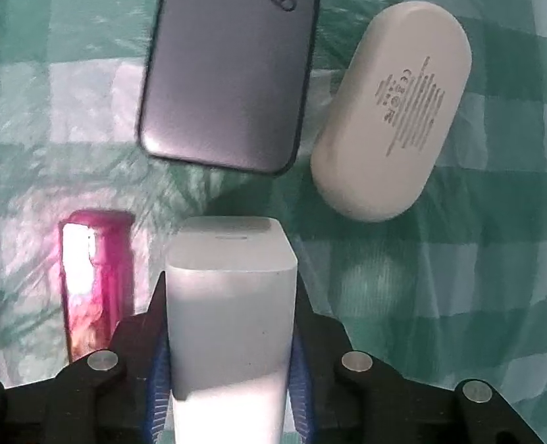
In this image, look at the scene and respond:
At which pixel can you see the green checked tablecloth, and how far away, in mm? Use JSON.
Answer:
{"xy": [511, 284], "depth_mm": 157}

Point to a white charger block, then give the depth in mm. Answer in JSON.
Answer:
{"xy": [228, 337], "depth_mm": 88}

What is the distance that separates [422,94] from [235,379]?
93 millimetres

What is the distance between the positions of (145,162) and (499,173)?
0.136m

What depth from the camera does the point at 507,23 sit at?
133 millimetres

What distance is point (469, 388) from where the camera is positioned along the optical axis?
0.232ft

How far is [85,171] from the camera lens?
0.132 metres

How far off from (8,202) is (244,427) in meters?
0.117

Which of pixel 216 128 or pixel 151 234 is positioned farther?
pixel 151 234

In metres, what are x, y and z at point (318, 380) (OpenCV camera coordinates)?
(0.010, 0.032, 0.077)

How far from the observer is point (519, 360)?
16.8 cm

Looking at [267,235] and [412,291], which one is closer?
[267,235]

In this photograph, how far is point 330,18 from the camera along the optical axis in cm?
12.8

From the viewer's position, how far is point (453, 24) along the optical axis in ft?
0.354

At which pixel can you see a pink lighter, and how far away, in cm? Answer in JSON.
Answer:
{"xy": [96, 284], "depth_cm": 13.1}

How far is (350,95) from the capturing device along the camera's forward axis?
0.112m

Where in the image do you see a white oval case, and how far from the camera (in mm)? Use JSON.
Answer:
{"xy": [392, 120], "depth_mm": 112}

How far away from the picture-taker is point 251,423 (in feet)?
0.308

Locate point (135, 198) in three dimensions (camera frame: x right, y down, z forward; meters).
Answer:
(-0.048, -0.008, 0.136)

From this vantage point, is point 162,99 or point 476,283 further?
point 476,283

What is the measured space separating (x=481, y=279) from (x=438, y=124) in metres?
0.077
